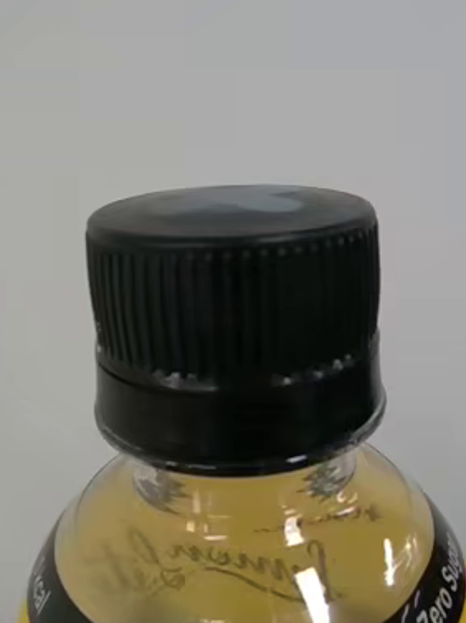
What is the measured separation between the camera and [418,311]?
1.172 ft

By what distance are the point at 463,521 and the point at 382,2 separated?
299 millimetres

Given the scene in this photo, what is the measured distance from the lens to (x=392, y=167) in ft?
1.113

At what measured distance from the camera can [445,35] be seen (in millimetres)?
345

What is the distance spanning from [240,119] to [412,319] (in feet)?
0.459

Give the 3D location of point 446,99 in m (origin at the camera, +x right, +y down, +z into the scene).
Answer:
(0.112, -0.109, 0.348)

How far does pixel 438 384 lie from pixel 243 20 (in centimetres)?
21.5

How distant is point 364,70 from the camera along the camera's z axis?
1.085 ft

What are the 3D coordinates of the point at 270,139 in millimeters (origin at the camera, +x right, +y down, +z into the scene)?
(18, -81, 320)

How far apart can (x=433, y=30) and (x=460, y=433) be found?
22.1 cm

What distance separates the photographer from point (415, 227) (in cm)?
34.8

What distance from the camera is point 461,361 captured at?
0.371 m

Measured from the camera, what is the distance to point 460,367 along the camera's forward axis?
1.219ft

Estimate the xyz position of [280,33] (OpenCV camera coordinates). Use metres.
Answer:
(0.022, -0.128, 0.318)

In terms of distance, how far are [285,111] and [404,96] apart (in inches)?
2.61

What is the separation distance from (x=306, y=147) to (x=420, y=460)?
0.189m

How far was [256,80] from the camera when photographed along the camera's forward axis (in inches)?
12.40

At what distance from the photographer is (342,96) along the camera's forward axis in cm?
32.8
